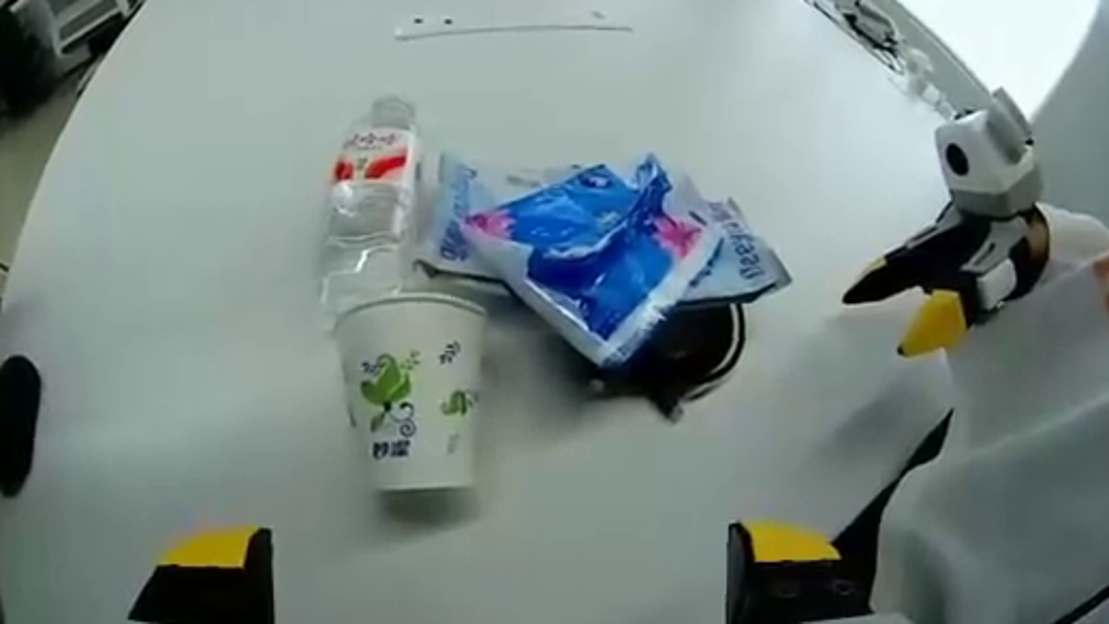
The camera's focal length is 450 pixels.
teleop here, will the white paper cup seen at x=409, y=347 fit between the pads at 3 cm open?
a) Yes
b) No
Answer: b) No
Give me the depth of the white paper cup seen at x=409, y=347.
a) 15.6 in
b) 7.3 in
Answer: b) 7.3 in
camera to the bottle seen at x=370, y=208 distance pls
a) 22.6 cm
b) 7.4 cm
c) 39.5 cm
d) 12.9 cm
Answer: a) 22.6 cm
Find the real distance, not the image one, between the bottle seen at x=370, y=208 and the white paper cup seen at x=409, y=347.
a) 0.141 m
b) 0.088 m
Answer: b) 0.088 m
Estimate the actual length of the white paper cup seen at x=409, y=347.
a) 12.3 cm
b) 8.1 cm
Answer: b) 8.1 cm
